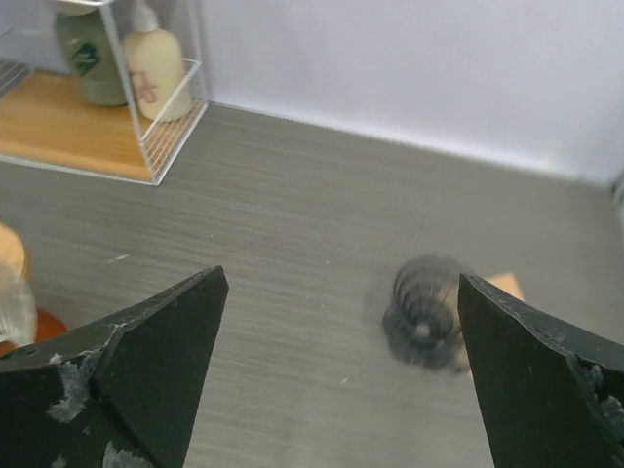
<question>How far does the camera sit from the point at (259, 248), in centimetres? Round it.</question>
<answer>55 cm</answer>
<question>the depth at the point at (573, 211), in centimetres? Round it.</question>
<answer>61 cm</answer>
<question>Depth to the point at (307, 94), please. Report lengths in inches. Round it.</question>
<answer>28 in</answer>
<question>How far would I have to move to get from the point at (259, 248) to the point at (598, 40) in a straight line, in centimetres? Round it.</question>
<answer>53 cm</answer>
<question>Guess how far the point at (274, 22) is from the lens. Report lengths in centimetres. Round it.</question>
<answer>63 cm</answer>
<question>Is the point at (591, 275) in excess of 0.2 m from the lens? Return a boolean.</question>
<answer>true</answer>
